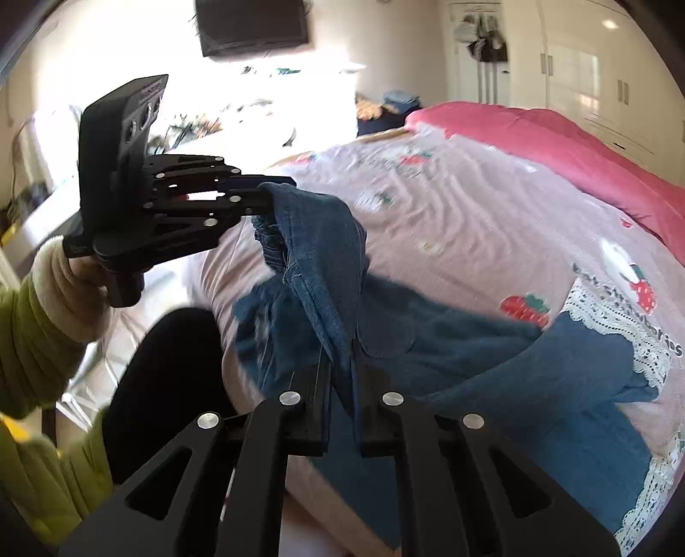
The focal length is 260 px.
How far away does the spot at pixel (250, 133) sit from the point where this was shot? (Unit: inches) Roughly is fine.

47

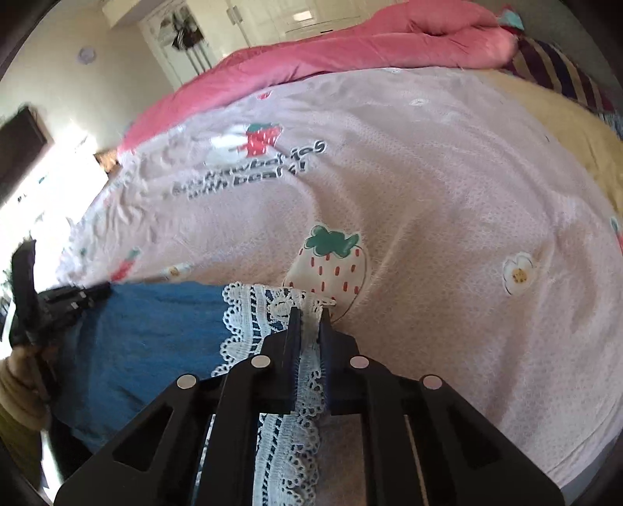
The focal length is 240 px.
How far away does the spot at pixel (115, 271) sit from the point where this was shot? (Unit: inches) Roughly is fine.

11

